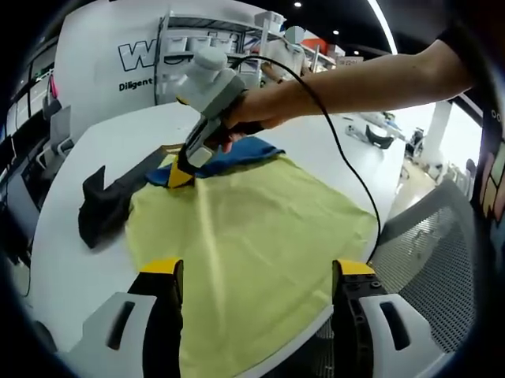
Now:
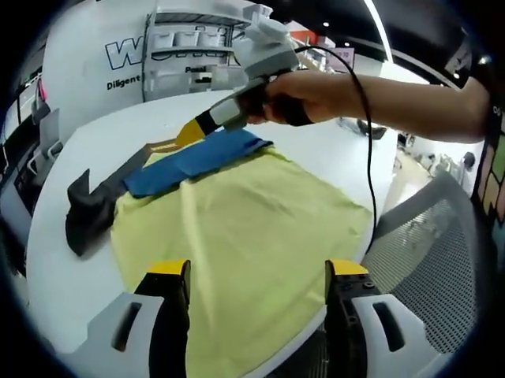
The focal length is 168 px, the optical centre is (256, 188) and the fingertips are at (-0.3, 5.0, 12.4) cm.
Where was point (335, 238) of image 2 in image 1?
[341, 242]
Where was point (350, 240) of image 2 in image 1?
[356, 244]
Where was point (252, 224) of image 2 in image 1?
[263, 225]
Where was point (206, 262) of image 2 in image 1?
[218, 260]
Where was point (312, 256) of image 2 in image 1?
[318, 258]
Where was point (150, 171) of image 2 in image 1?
[165, 171]
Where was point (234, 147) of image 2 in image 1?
[247, 153]
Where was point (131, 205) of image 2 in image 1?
[146, 203]
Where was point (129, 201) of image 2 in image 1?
[144, 198]
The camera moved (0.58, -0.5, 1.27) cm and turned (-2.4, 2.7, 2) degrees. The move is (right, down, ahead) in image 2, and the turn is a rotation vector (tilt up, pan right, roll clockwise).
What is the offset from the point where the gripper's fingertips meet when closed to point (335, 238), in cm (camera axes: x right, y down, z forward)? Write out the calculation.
In image 1: (341, 242)
Lens distortion: too large to triangulate
Depth by eye ~ 20.4 cm
Right of the camera ~ 10.7 cm
Down from the camera ~ 6.9 cm
Offset = (right, down, depth) - fingertips = (10.7, 6.9, 20.4) - (-0.3, 5.0, 12.4) = (11.0, 1.9, 8.0) cm
Between the fingers? no
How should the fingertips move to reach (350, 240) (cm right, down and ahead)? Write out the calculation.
In image 1: (356, 244)
Lens distortion: too large to triangulate
Depth by eye ~ 20.3 cm
Right of the camera ~ 13.4 cm
Down from the camera ~ 7.5 cm
Offset = (right, down, depth) - fingertips = (13.4, 7.5, 20.3) - (-0.3, 5.0, 12.4) = (13.7, 2.5, 7.9) cm
Between the fingers? no
